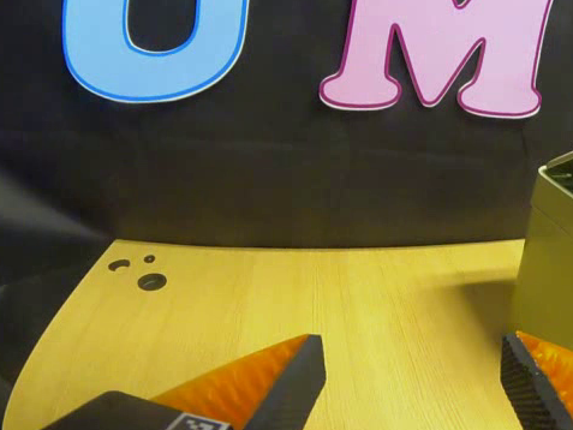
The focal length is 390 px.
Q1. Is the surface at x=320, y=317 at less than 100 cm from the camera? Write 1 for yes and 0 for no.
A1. 1

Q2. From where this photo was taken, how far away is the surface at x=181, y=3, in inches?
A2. 17 in

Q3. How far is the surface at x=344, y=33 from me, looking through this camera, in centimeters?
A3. 45 cm

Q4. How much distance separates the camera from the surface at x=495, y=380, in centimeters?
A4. 40 cm

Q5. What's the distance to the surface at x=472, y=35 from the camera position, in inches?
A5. 17 in

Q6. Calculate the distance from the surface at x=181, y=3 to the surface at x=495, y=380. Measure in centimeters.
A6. 68 cm

